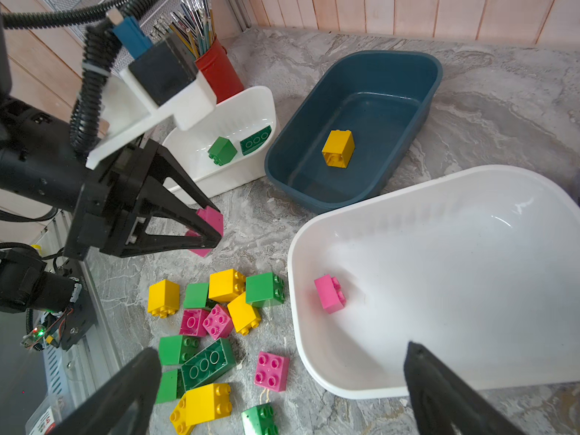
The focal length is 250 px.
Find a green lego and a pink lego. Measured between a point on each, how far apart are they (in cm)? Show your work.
Green lego: pixel (264, 285), depth ≈ 31.1 cm
Pink lego: pixel (272, 368), depth ≈ 27.4 cm
Gap across the image ≈ 7.8 cm
Depth gap = 31.1 − 27.4 = 3.7 cm
Distance = √(gap across the image² + depth gap²) = √(7.8² + 3.7²) = 8.6 cm
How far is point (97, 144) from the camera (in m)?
0.157
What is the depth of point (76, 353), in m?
0.429
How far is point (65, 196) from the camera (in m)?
0.167
